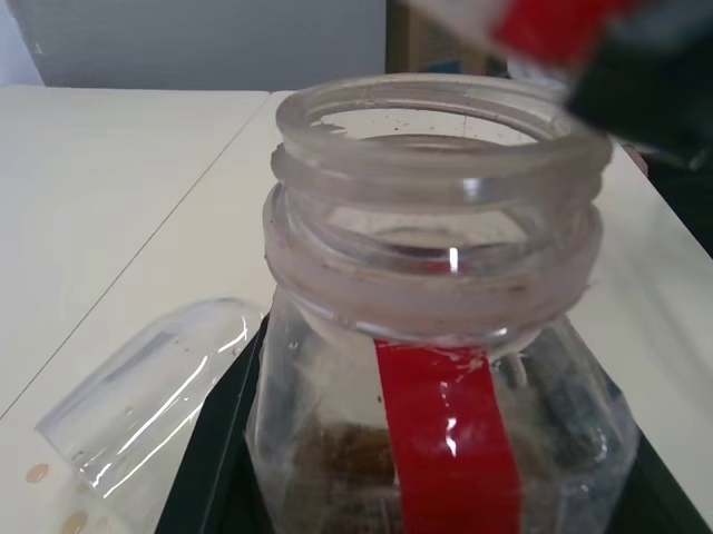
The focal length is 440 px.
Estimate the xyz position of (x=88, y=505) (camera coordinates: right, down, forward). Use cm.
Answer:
(-11.5, 10.1, 18.8)

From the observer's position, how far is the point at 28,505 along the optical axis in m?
0.192

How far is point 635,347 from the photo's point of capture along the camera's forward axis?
0.785 feet

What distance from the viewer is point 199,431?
0.067 meters

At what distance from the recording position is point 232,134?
49.4 centimetres

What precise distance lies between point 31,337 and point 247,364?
0.263 meters

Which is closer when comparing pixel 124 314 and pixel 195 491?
pixel 195 491

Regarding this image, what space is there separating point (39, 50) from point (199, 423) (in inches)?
34.30

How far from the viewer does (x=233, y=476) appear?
0.197 feet

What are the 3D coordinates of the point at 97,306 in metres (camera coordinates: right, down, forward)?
(-0.168, 0.022, 0.285)

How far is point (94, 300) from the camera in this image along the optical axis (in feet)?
0.952

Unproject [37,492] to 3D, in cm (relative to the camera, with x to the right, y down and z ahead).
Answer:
(-14.2, 9.9, 19.5)

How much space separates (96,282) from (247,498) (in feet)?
0.969

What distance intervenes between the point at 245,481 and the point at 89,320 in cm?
26.2

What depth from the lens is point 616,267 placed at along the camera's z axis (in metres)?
0.277

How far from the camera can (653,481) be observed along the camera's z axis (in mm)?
63

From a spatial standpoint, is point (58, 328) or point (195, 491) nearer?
point (195, 491)

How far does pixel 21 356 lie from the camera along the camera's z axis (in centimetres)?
25.5

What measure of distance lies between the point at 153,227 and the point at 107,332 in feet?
0.373

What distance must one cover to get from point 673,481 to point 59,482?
0.234 metres
